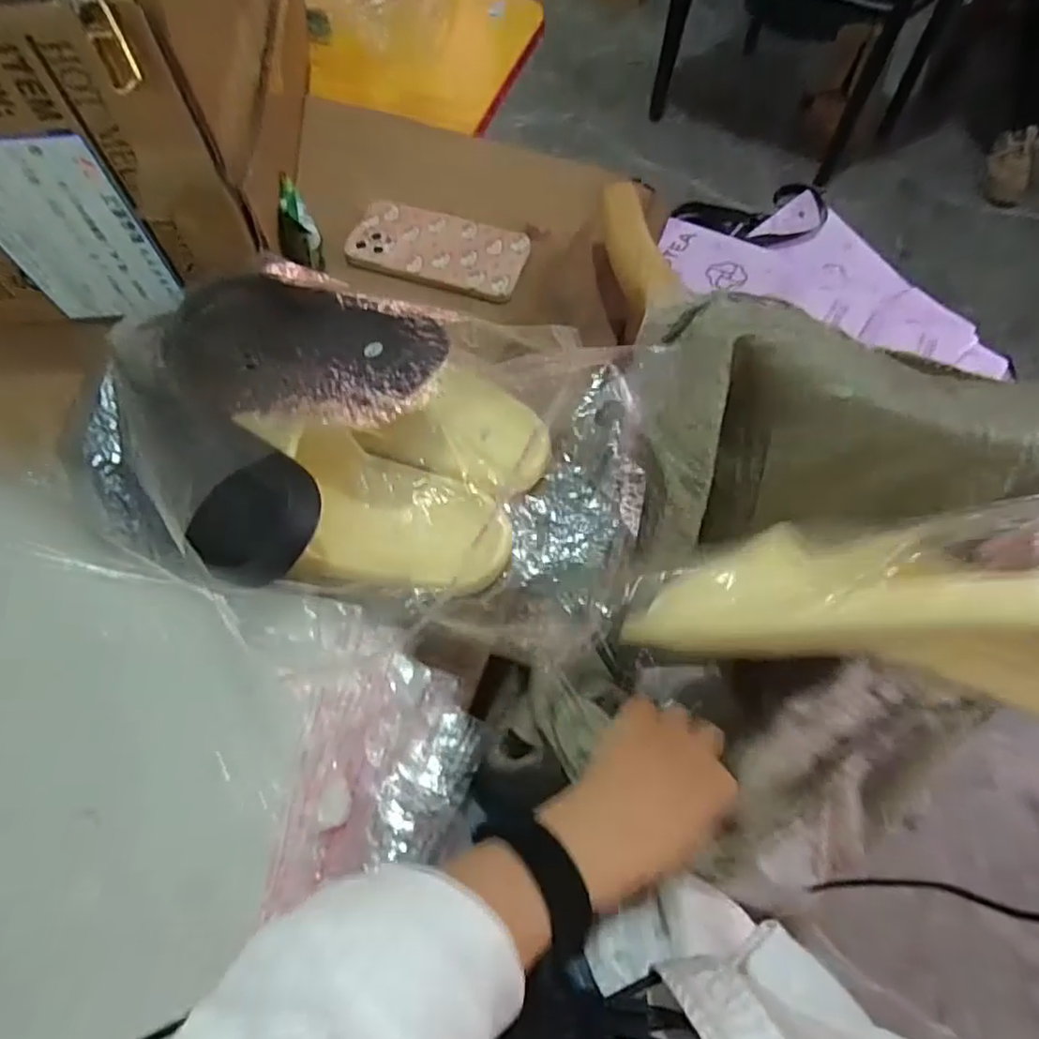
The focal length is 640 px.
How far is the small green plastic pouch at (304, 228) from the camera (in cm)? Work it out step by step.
Opposite edges: (287, 174), (302, 266)
True span ~ 8.2 cm
Span in the image = sqrt((302 - 287)**2 + (266 - 174)**2) = 93 px
Depth = focal length * true span / span in the image = 640 * 8.2 / 93 = 56.4 cm
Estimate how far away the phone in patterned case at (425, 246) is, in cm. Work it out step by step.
Opposite edges: (352, 229), (522, 271)
True span ~ 16.3 cm
Span in the image = sqrt((522 - 352)**2 + (271 - 229)**2) = 175 px
Depth = focal length * true span / span in the image = 640 * 16.3 / 175 = 59.6 cm
